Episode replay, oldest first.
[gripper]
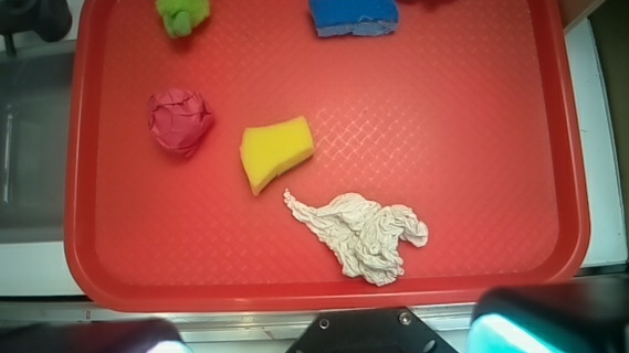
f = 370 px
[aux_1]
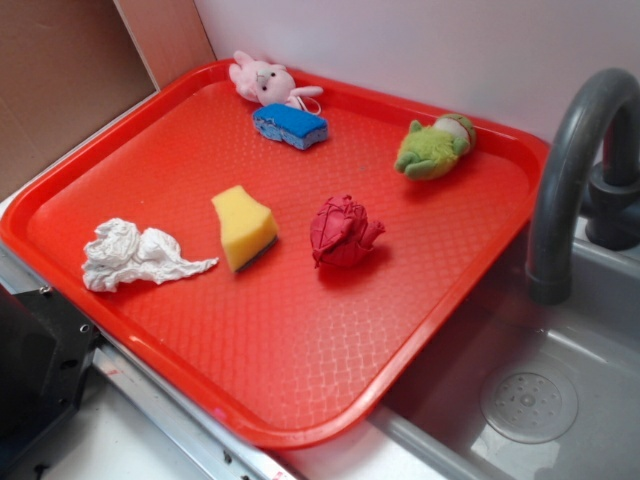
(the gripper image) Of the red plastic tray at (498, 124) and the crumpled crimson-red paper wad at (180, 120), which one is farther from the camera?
the red plastic tray
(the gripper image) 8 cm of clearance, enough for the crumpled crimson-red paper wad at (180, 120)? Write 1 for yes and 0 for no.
1
